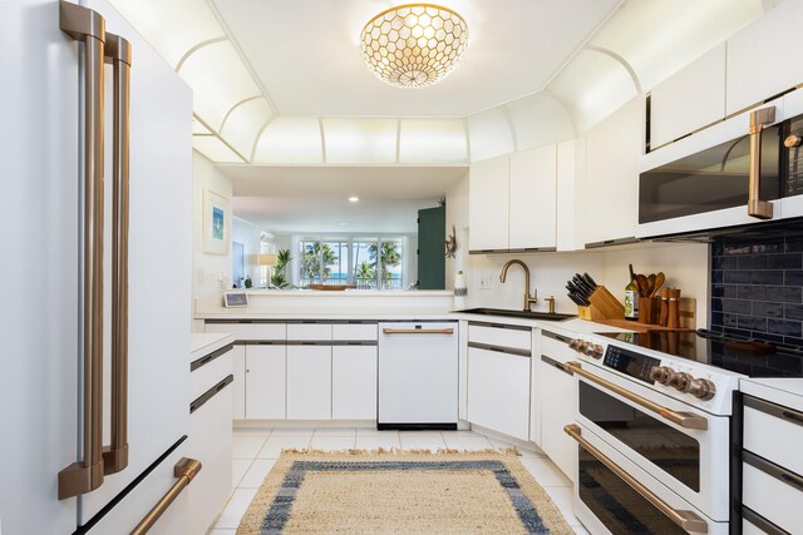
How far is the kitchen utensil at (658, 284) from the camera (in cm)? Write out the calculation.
Endpoints: (659, 272), (654, 296)
Physical span: about 13.6 cm
Span in pixels = sqrt((659 - 654)^2 + (296 - 272)^2) = 25 px
Focal length: about 390 px
Depth = focal length * physical span / span in pixels = 390 * 13.6 / 25 = 212.2 cm
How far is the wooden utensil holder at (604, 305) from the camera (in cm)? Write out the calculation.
Endpoints: (578, 307), (623, 307)
Physical span: about 28.1 cm
Span in pixels = 623 - 578 = 45 px
Depth = focal length * physical span / span in pixels = 390 * 28.1 / 45 = 243.5 cm
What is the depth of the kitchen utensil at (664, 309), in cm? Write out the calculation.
Endpoints: (665, 287), (663, 326)
Physical span: about 20.6 cm
Span in pixels = sqrt((665 - 663)^2 + (326 - 287)^2) = 39 px
Depth = focal length * physical span / span in pixels = 390 * 20.6 / 39 = 206.0 cm
